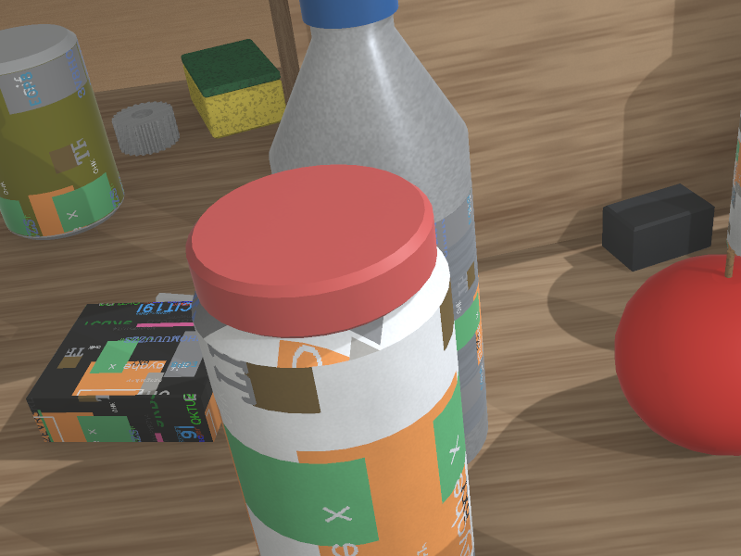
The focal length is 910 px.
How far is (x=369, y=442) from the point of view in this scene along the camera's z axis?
22.7 centimetres

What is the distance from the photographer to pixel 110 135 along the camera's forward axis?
674mm

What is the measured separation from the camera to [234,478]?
365 millimetres

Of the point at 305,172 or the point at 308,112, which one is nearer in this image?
the point at 305,172

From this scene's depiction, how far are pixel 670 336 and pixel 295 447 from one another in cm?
15.1

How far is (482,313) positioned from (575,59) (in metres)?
0.127

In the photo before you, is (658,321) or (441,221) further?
(658,321)

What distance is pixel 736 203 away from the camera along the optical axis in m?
0.428

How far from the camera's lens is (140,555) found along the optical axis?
1.109ft

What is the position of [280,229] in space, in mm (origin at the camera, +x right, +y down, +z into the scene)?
(-22, -12, 226)

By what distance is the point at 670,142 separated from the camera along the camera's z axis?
1.510 ft

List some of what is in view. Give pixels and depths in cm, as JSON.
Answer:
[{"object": "block", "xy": [657, 226], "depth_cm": 43.8}, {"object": "sponge", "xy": [234, 87], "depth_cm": 62.9}]

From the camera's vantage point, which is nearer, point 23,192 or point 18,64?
point 18,64

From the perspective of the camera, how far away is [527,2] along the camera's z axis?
408 millimetres

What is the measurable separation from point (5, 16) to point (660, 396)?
481.2cm

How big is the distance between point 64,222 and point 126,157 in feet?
0.361

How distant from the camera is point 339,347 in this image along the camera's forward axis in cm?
21.3

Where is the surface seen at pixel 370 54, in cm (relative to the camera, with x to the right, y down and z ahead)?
(0.0, -6.7, 27.6)
